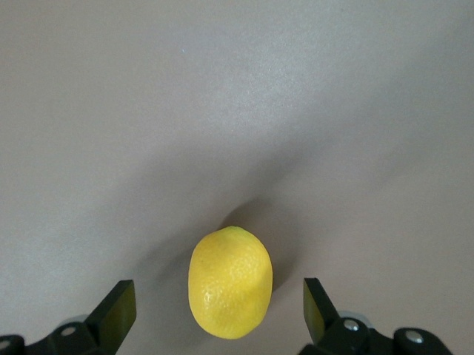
Looking at the picture, what's the actual width of the lemon? Measure in centimetres.
=> roughly 6.1 cm
camera to the lemon distance pls
Measure in centimetres.
=> roughly 19.1 cm
